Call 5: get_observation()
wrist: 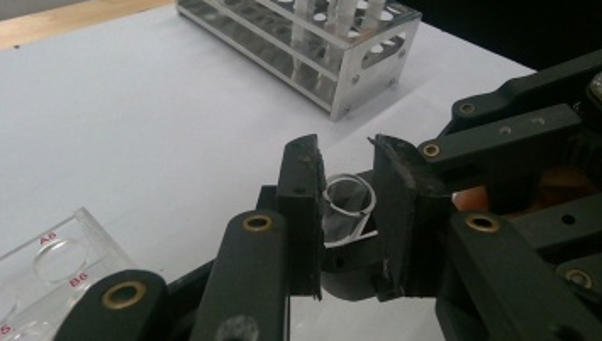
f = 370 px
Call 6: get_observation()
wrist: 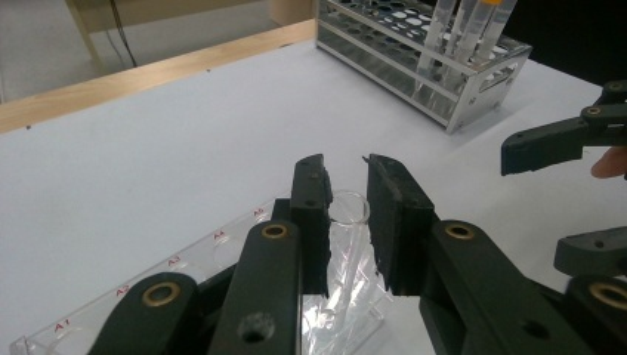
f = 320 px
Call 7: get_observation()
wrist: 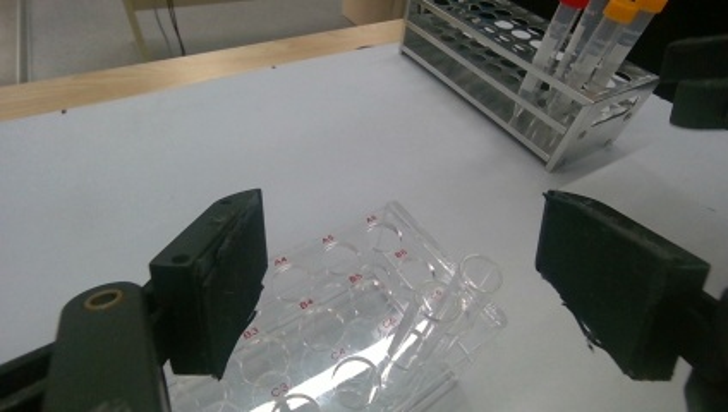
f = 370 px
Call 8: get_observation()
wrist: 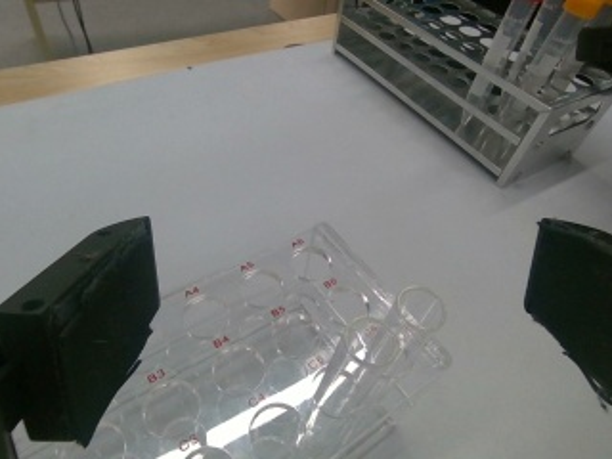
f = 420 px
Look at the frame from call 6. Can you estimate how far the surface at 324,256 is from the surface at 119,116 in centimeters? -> 34.5
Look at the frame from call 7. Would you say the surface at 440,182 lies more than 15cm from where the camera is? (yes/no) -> yes
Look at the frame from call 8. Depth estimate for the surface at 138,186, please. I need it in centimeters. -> 28.9
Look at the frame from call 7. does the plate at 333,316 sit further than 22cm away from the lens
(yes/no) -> no
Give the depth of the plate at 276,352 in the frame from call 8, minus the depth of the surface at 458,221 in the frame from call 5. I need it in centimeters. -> 7.5
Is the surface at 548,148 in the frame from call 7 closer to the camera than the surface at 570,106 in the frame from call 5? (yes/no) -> no
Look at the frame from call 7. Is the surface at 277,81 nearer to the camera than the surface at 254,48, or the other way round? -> surface at 277,81
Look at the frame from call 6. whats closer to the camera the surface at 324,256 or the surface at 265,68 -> surface at 324,256
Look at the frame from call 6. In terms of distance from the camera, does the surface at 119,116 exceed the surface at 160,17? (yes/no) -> no
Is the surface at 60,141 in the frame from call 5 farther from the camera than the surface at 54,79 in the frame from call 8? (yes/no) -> no
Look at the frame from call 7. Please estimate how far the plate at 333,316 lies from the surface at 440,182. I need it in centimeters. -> 18.9
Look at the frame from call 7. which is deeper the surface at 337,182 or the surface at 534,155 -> surface at 534,155
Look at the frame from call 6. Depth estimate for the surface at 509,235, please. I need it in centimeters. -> 25.6
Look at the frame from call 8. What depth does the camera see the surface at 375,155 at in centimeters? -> 34.3
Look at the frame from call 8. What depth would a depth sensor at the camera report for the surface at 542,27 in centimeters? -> 31.6
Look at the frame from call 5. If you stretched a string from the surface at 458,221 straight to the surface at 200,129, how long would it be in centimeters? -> 25.2
